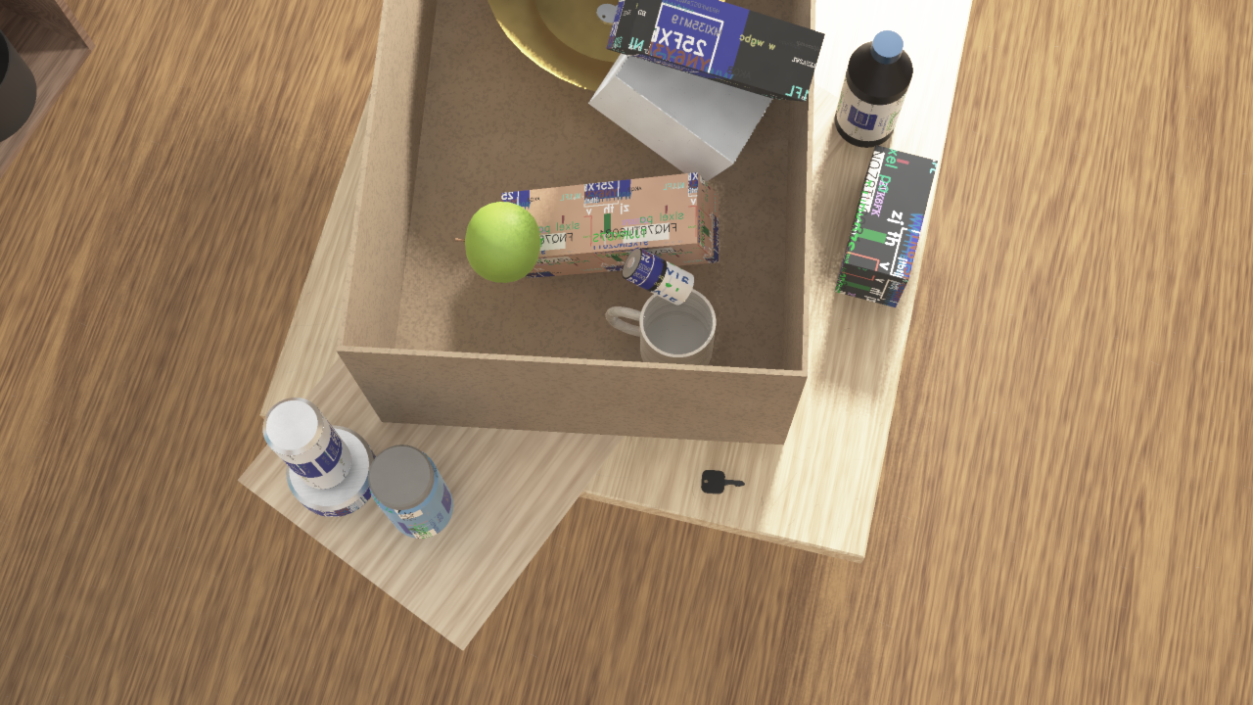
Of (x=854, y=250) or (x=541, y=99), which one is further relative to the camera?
(x=541, y=99)

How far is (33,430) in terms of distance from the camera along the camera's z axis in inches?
90.86

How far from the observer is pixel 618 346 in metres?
1.439

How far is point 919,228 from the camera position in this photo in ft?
4.581

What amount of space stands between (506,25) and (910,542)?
1.174 m

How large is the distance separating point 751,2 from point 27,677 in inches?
59.23

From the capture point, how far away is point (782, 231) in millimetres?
1477

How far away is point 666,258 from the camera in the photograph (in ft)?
4.539

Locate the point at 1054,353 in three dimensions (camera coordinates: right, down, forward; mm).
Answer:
(698, 2, 2324)

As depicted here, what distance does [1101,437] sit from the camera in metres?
2.278

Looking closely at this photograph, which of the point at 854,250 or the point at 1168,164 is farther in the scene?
the point at 1168,164

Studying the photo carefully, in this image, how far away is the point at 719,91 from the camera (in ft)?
4.398

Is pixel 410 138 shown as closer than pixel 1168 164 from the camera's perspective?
Yes

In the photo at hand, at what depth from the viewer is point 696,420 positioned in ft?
4.411

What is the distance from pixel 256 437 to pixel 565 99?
101.9 cm

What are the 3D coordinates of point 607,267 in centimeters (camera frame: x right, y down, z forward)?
(-1.9, -8.4, 142.1)

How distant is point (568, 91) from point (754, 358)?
0.359 m

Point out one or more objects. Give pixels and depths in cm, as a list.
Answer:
- bottle (873, 90): 140.4 cm
- box (719, 44): 123.8 cm
